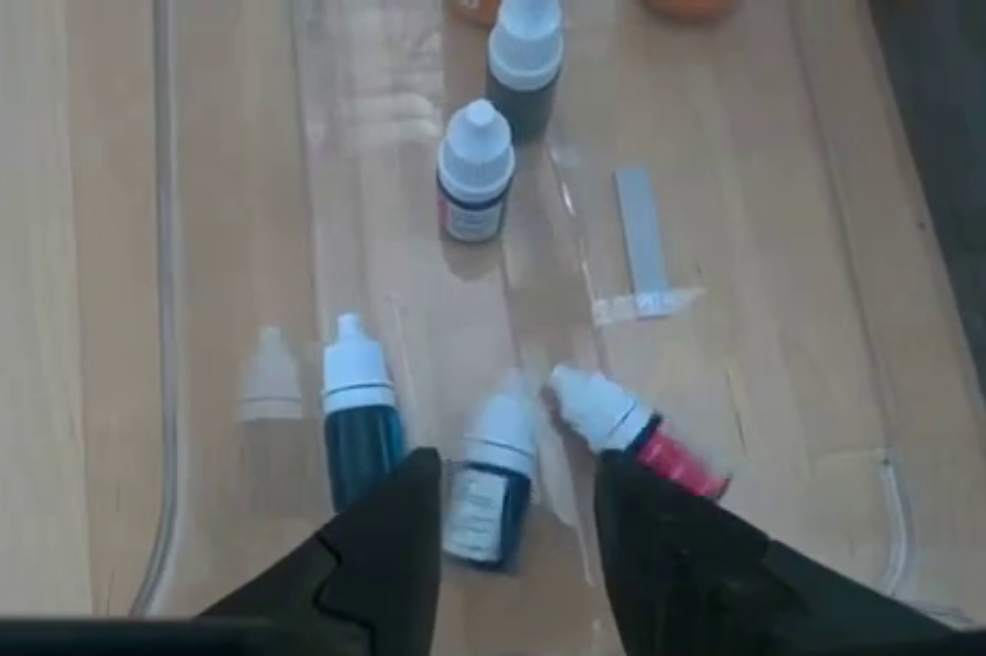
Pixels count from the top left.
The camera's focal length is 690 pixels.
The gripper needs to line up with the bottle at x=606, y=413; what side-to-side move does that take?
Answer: right: 2.7 centimeters
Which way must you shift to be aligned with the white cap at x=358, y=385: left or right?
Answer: left
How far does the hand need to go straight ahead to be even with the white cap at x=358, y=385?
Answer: 5.2 centimeters
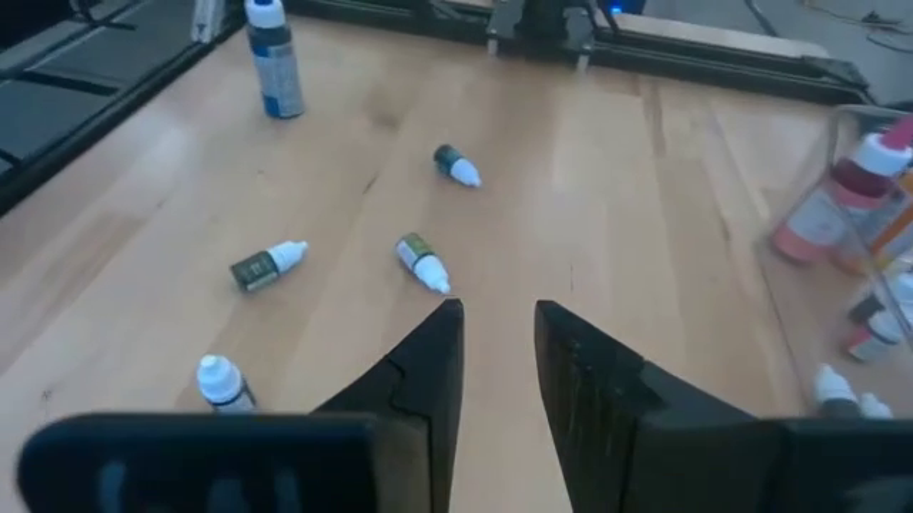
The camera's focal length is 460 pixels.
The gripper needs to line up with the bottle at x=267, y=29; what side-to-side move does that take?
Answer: left: 15.9 centimeters
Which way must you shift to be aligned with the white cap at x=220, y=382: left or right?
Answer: left
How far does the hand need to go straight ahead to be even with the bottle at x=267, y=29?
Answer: 30.5 centimeters
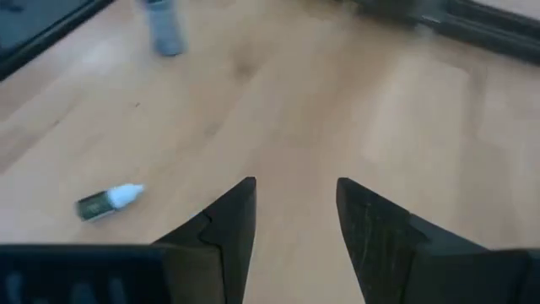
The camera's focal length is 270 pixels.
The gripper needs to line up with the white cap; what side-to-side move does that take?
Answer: left: 12.6 centimeters
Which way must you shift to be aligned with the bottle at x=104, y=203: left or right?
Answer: left
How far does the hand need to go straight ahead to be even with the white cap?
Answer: 9.5 centimeters
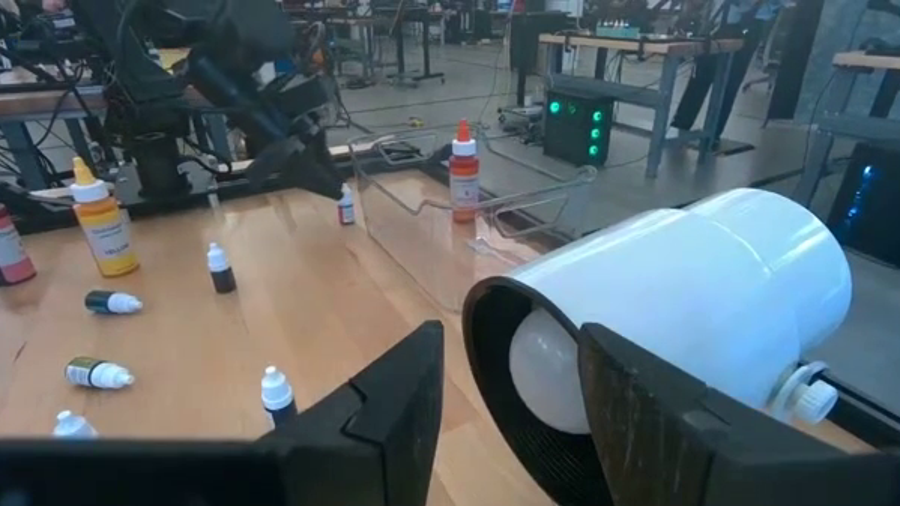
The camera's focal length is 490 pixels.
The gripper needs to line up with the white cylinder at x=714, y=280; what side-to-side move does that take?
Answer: right: 8.2 centimeters
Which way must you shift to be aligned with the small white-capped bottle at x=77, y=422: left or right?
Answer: left
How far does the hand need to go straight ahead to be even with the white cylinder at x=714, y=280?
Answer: 7.1 centimeters
